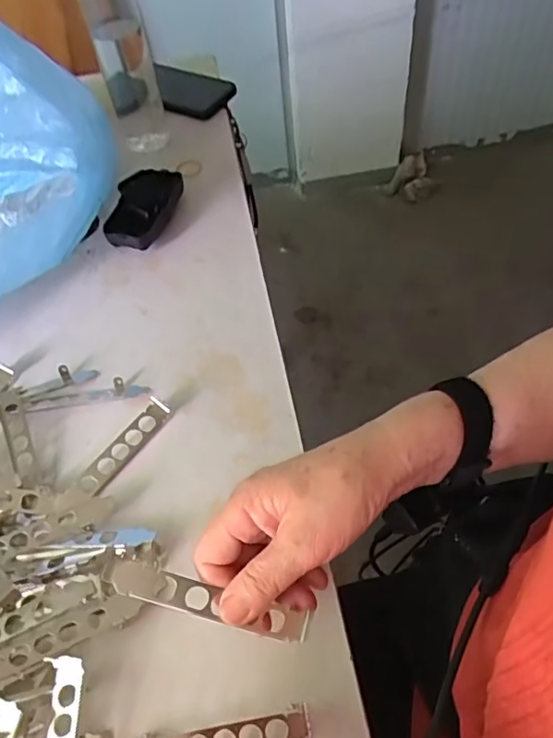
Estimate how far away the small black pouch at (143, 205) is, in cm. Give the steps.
Edge pixels: (158, 170), (128, 248)
Physical span ~ 8.7 cm
Apparent span = sqrt((158 - 128)**2 + (248 - 170)**2) = 84 px
Focal length ~ 560 px
Depth = focal length * physical span / apparent span = 560 * 8.7 / 84 = 58.0 cm
